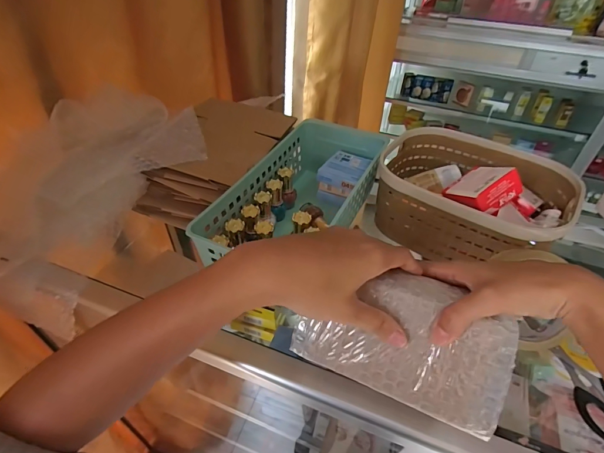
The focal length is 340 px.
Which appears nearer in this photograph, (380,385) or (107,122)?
(380,385)

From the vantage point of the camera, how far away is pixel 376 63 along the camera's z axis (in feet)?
4.444

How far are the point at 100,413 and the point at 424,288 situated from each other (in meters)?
0.247

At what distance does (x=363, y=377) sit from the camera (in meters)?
0.272

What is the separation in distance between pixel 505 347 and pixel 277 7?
75.7 centimetres

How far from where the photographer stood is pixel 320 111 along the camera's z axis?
3.618 feet

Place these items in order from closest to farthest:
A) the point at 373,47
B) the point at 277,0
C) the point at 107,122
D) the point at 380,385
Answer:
1. the point at 380,385
2. the point at 107,122
3. the point at 277,0
4. the point at 373,47

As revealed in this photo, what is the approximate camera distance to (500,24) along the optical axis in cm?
153.5

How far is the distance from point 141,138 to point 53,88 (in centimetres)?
18.5

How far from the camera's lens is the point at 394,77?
1.934m

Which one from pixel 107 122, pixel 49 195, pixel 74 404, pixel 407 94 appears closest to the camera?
pixel 74 404

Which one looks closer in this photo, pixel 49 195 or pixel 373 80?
pixel 49 195

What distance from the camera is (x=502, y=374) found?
0.240 meters

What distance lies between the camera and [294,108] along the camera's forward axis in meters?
1.115

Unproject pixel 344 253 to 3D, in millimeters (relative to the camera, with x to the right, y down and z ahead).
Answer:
(29, 19, 234)

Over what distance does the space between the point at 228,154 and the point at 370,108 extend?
3.738ft

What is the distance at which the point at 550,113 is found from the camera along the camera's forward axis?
1.544 metres

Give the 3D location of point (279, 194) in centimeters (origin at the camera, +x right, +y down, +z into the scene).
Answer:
(-3.1, -4.2, 46.6)

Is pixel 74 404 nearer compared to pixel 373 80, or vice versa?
pixel 74 404

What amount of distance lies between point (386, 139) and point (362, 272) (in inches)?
12.03

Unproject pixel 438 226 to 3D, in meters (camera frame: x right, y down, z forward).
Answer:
(0.157, 0.000, 0.401)

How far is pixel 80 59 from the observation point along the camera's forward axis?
55.7 cm

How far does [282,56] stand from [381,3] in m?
0.608
